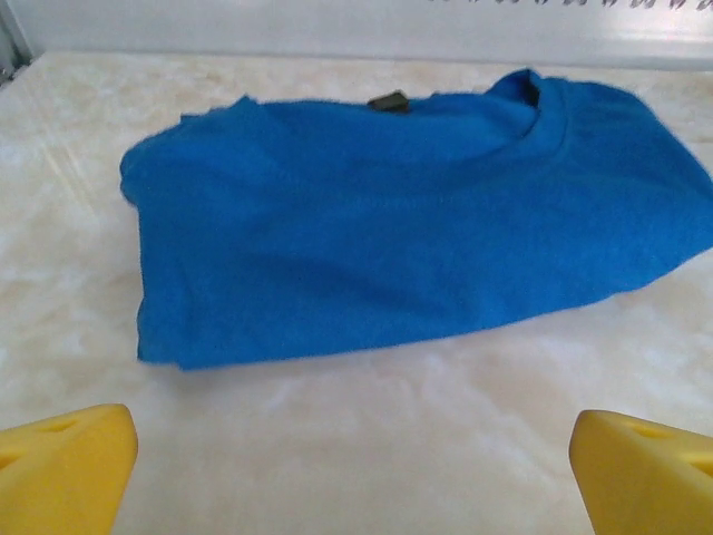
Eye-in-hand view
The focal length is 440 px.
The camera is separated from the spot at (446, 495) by fifteen centimetres.
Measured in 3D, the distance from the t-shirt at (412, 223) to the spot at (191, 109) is twenty-two centimetres.
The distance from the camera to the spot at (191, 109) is thirty-one centimetres.
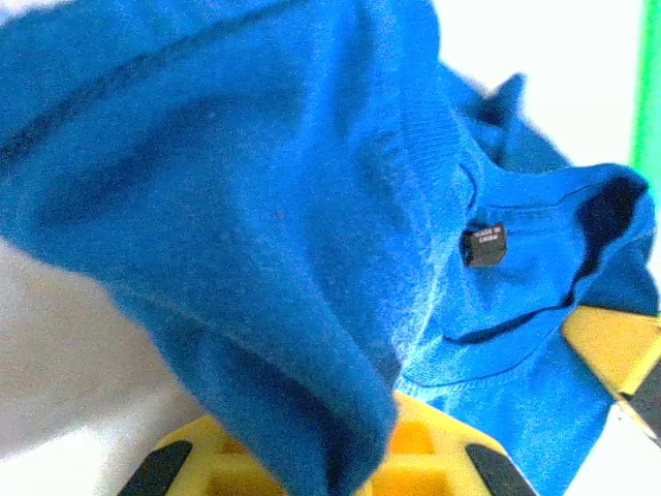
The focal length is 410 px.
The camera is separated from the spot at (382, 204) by nine centimetres.
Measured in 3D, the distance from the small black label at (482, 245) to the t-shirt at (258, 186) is nine centimetres.
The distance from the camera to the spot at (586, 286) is eighteen centimetres.
